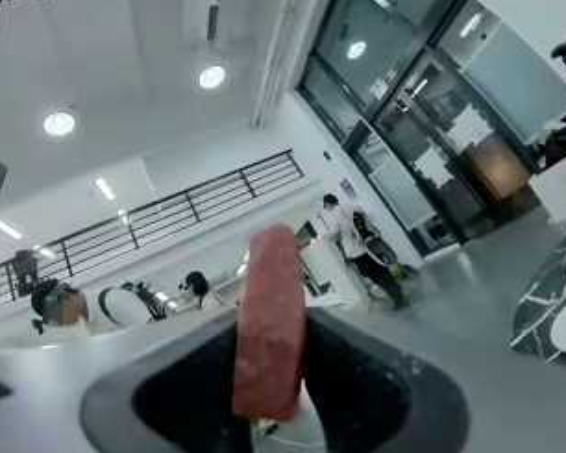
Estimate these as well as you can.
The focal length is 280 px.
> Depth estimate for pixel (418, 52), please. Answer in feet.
10.3 ft
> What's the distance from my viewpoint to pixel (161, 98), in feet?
18.0 ft
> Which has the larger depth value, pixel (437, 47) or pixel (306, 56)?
pixel (306, 56)
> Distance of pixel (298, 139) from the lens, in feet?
19.7 ft
